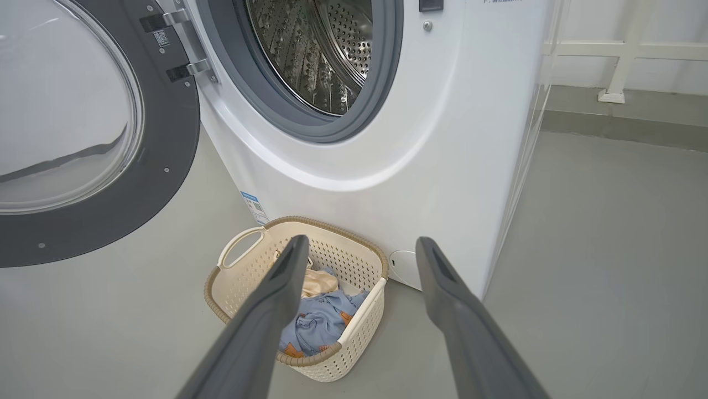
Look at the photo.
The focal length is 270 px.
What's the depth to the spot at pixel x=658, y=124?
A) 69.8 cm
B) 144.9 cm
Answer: A
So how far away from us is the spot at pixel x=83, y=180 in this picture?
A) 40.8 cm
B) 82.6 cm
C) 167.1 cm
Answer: A
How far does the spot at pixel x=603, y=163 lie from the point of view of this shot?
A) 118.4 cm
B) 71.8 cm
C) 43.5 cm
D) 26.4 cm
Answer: B
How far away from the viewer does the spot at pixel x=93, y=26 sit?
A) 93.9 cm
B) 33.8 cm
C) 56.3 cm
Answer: B
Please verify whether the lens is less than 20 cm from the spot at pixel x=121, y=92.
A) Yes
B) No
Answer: B
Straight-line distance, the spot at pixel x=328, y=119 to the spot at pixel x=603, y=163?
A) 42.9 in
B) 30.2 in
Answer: B
